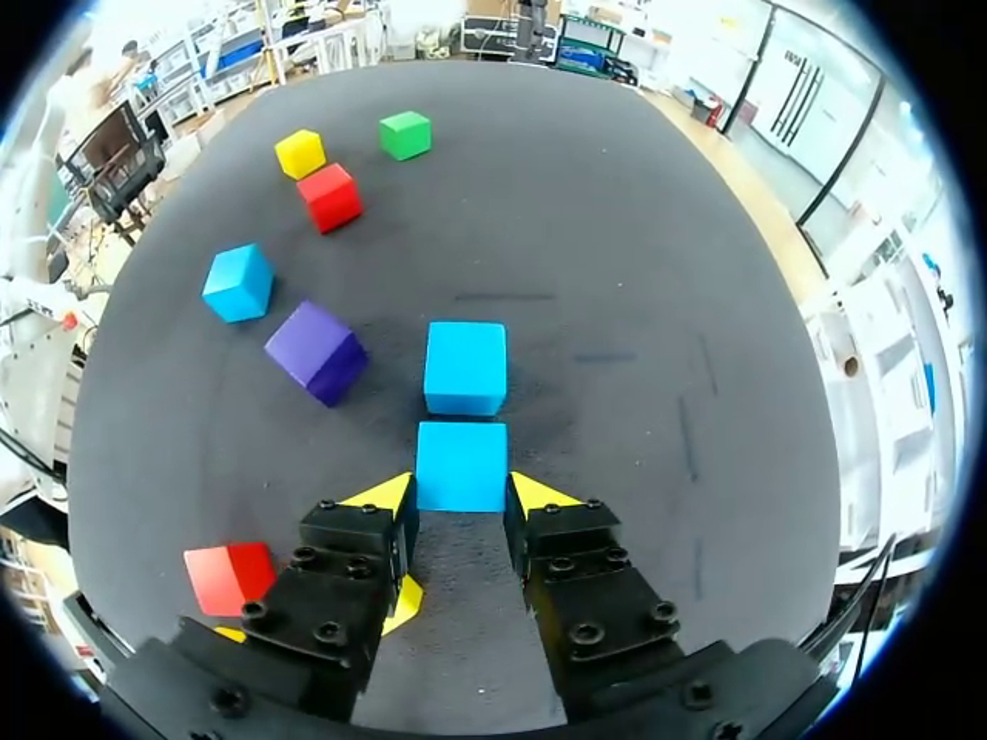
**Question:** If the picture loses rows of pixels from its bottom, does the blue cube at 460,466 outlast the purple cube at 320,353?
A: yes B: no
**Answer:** B: no

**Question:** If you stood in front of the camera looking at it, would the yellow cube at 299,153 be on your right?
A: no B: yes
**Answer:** B: yes

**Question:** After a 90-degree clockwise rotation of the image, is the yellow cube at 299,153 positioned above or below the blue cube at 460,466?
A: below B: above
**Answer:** B: above

